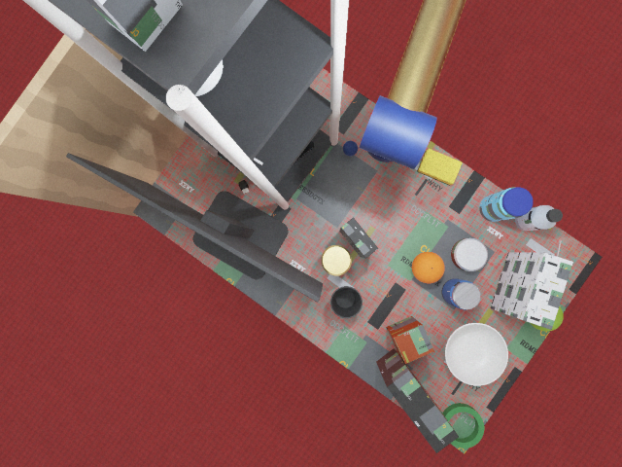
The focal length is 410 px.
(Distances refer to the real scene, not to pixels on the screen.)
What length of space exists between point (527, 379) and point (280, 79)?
191.7cm

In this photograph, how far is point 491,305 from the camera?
3.477 ft

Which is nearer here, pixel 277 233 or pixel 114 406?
pixel 277 233

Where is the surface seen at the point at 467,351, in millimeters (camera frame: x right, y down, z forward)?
(407, 306, 1057)

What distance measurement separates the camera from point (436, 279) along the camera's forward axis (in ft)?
3.324

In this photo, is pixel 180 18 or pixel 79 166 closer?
pixel 180 18

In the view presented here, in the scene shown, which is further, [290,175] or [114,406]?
[114,406]

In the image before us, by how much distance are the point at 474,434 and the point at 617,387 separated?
132.5cm

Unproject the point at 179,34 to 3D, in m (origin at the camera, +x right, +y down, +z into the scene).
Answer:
(-0.105, -0.159, 0.326)

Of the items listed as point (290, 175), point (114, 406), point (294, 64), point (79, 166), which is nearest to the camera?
point (294, 64)

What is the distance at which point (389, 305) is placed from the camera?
42.32 inches

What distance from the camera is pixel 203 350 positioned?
197.7 centimetres

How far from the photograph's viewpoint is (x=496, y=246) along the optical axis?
106.9cm

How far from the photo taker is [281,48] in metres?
0.581

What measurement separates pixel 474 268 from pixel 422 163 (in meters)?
0.298

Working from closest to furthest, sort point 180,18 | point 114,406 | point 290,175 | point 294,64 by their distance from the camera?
point 180,18 → point 294,64 → point 290,175 → point 114,406

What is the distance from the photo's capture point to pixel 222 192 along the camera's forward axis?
1.098 meters

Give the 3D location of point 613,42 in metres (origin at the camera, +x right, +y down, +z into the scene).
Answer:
(1.450, -0.915, 1.952)

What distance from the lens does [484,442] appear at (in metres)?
1.900

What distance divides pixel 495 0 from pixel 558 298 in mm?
1726

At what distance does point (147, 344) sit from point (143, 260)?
16.26 inches

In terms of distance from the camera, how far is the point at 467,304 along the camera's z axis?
0.971 metres

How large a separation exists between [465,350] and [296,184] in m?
0.617
